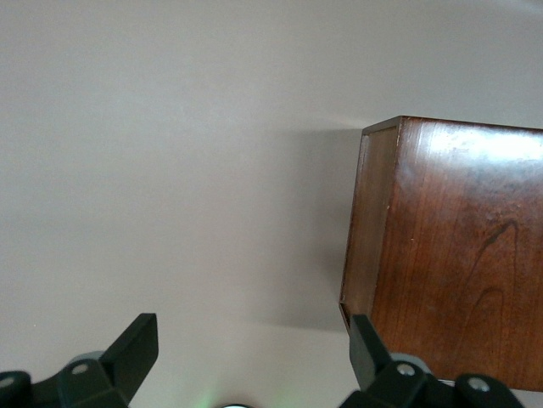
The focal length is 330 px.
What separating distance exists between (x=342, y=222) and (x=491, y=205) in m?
0.26

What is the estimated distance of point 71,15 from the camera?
0.59 metres

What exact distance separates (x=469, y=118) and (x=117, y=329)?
798mm

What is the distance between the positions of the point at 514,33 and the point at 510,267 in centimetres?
42.0

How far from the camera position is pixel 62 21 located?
588mm

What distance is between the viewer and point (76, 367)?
0.387ft

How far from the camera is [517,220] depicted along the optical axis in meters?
0.41

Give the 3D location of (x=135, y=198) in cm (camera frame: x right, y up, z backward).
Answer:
(-26.8, 1.8, -63.2)

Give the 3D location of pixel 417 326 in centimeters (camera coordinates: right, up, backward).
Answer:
(19.0, -15.8, -43.4)

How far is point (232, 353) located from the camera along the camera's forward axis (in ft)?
2.21

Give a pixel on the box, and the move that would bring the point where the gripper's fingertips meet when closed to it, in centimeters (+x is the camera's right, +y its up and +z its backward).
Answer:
[458,254], offset (24.6, 0.2, -25.3)

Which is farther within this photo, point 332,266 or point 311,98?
point 332,266

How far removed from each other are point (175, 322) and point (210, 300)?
0.09 meters

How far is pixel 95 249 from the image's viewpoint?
2.136 ft

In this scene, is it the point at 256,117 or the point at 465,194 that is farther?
the point at 256,117

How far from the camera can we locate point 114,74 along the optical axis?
0.60 meters

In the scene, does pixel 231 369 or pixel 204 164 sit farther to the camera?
pixel 231 369

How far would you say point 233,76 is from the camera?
1.943 feet
